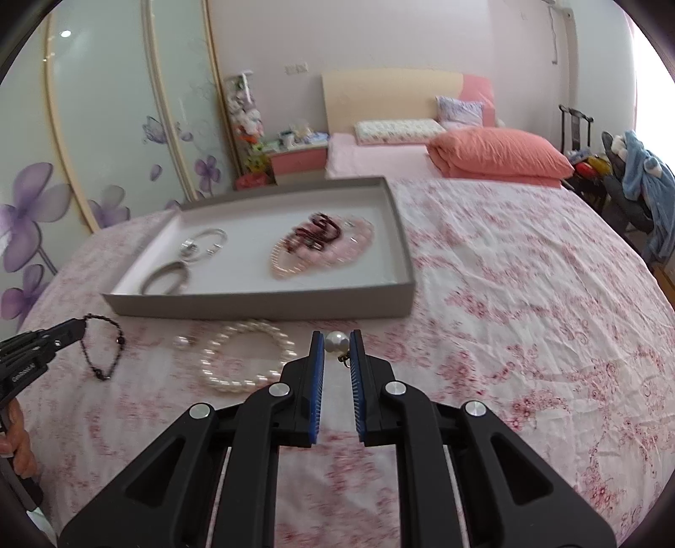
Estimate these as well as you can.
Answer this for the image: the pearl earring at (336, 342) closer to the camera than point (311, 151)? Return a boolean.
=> true
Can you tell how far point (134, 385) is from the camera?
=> roughly 15.7 centimetres
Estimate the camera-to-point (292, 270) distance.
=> roughly 23.8 centimetres
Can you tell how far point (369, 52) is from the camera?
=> roughly 152.3 centimetres
